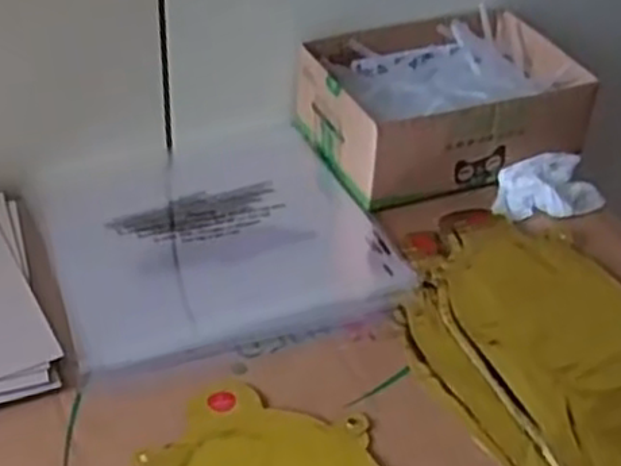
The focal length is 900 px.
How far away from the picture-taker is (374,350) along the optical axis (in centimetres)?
52.9

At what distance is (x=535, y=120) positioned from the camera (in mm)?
638

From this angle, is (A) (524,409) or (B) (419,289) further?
(B) (419,289)

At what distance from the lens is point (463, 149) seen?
2.056 ft

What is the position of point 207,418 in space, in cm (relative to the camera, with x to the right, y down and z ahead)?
(-5.5, 9.9, 48.2)

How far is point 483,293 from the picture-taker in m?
0.565

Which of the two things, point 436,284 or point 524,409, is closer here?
point 524,409

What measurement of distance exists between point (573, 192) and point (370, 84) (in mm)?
166

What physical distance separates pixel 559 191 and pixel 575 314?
134 mm

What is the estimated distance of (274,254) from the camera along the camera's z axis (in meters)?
0.586

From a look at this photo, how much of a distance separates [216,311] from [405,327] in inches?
4.52

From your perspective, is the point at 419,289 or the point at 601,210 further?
the point at 601,210

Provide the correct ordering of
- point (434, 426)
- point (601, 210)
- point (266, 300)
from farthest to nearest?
point (601, 210), point (266, 300), point (434, 426)

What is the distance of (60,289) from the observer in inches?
21.51

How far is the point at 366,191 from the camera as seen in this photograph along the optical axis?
0.619 m

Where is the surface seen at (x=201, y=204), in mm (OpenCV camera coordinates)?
(-76, -20, 630)

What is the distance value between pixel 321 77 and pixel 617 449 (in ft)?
1.043

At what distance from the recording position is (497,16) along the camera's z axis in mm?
725

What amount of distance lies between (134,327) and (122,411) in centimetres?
6.2

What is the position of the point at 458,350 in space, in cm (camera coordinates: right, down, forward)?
(8.7, 6.9, 53.0)

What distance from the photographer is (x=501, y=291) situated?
1.850ft

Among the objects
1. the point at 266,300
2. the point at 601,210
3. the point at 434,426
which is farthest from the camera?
the point at 601,210

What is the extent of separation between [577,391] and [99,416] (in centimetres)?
26.4
